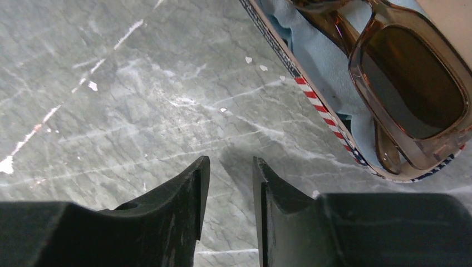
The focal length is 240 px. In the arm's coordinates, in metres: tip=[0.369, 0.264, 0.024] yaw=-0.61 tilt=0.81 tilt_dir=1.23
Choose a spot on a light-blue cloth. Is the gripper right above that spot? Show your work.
Light-blue cloth: at (321, 59)
Where the gripper would land: (236, 158)
Error right in the image ≈ 0.051 m
Error up in the image ≈ 0.055 m
Image right, in the arm's axes = (cos(yaw), sin(yaw)) = (cos(-0.61), sin(-0.61)) = (0.820, -0.573)
Image up, in the arm's axes = (-sin(yaw), cos(yaw)) = (0.573, 0.820)
Move = error right × image right + error up × image up = 0.051 × (0.820, -0.573) + 0.055 × (0.573, 0.820) = (0.073, 0.016) m
New position = tip + move = (0.369, 0.264) + (0.073, 0.016) = (0.442, 0.280) m
Distance to move = √(0.073² + 0.016²) = 0.075 m
Lined up (within 0.02 m)? 0.075 ≥ 0.02, so no
